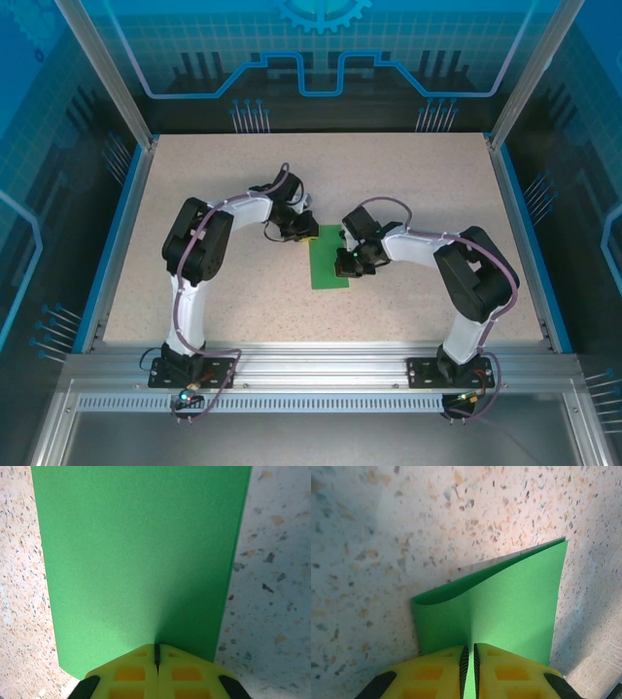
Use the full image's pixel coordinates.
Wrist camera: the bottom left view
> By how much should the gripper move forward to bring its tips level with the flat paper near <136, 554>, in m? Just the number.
0.010
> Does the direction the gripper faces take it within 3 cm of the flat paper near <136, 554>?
No
